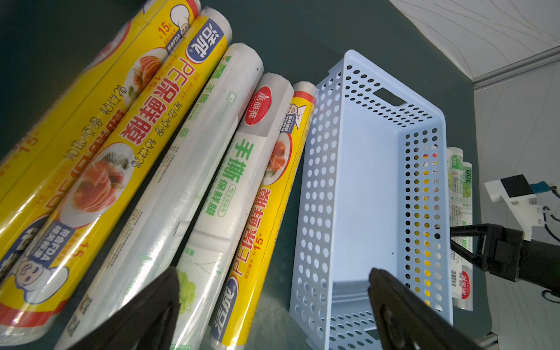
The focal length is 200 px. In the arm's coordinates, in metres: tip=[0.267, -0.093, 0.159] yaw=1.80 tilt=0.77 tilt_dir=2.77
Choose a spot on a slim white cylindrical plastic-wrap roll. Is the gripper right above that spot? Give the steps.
Slim white cylindrical plastic-wrap roll: at (148, 241)
Where the gripper would land: (223, 240)
Offset right in the picture ≈ -0.061 m
Offset up in the picture ≈ 0.004 m
Picture right, in the arm's axes = (cos(yaw), sin(yaw)) = (cos(1.80), sin(1.80)) = (-0.227, 0.974)
Picture up, in the arm's axes = (-sin(yaw), cos(yaw)) = (-0.974, -0.227)
Move = offset right · picture right + offset up · picture up = -0.061 · (-0.227, 0.974) + 0.004 · (-0.974, -0.227) = (0.010, -0.060) m
Goal = tip + move = (0.267, -0.093) + (0.010, -0.060) = (0.277, -0.153) m
Distance to move = √(0.010² + (-0.060)²) = 0.061 m
Lined up (within 0.02 m)? 0.061 ≥ 0.02, so no
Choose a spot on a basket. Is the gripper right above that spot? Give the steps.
Basket: at (374, 218)
Where the gripper would land: (223, 240)
Offset right in the picture ≈ 0.283 m
Offset up in the picture ≈ 0.003 m
Picture right, in the arm's axes = (cos(yaw), sin(yaw)) = (cos(1.80), sin(1.80)) = (-0.227, 0.974)
Picture up, in the arm's axes = (-sin(yaw), cos(yaw)) = (-0.974, -0.227)
Move = offset right · picture right + offset up · picture up = 0.283 · (-0.227, 0.974) + 0.003 · (-0.974, -0.227) = (-0.067, 0.275) m
Goal = tip + move = (0.267, -0.093) + (-0.067, 0.275) = (0.200, 0.182) m
Distance to move = √((-0.067)² + 0.275²) = 0.283 m
Lined up (within 0.02 m)? 0.283 ≥ 0.02, so no
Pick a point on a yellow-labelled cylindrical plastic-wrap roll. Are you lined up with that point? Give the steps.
Yellow-labelled cylindrical plastic-wrap roll: at (96, 191)
Where the gripper would land: (223, 240)
Offset right in the picture ≈ -0.099 m
Offset up in the picture ≈ 0.043 m
Picture right, in the arm's axes = (cos(yaw), sin(yaw)) = (cos(1.80), sin(1.80)) = (-0.227, 0.974)
Picture up, in the arm's axes = (-sin(yaw), cos(yaw)) = (-0.974, -0.227)
Move = offset right · picture right + offset up · picture up = -0.099 · (-0.227, 0.974) + 0.043 · (-0.974, -0.227) = (-0.019, -0.106) m
Goal = tip + move = (0.267, -0.093) + (-0.019, -0.106) = (0.248, -0.199) m
Distance to move = √((-0.019)² + (-0.106)²) = 0.108 m
Lined up (within 0.02 m)? 0.108 ≥ 0.02, so no
